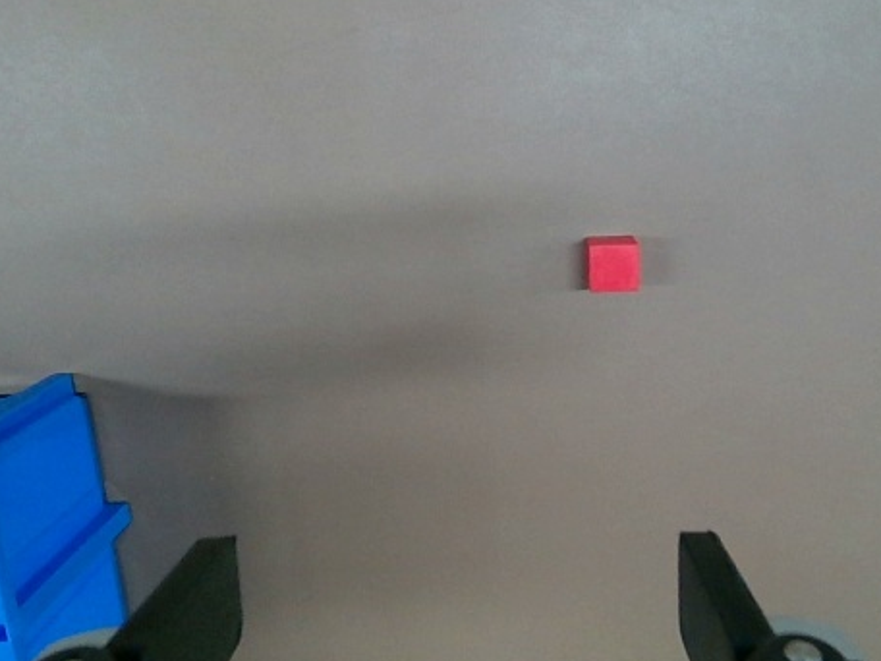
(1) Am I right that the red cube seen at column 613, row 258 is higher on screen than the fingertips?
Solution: Yes.
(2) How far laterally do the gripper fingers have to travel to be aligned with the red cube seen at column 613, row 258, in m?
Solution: Just about 0.088 m to the right.
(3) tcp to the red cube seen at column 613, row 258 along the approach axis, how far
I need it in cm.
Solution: About 36.9 cm, forward only.
